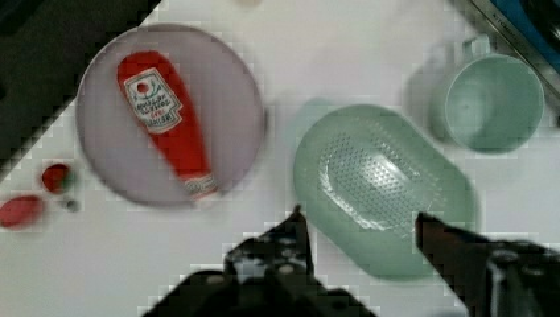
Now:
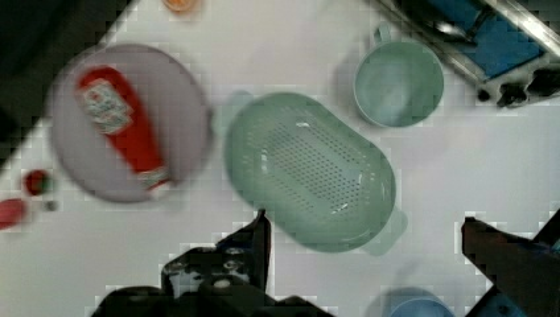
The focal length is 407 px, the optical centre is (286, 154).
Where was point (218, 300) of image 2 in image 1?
on the gripper
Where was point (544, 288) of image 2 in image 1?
on the gripper
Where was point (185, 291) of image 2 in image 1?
on the gripper
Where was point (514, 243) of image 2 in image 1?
on the gripper
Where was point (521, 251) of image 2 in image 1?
on the gripper
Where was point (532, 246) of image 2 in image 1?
on the gripper
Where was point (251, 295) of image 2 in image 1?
on the gripper
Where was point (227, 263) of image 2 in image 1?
on the gripper
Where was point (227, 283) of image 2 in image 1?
on the gripper
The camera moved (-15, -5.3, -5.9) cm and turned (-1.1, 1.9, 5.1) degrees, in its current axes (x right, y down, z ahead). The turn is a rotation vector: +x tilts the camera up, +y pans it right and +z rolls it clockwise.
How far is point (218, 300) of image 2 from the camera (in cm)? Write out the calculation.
Same point in image 1: it moves with the camera, so can't triangulate
Depth by eye ≈ 9.5 cm
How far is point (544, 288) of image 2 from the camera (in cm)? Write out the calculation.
Same point in image 1: it moves with the camera, so can't triangulate
Depth by eye ≈ 12.0 cm
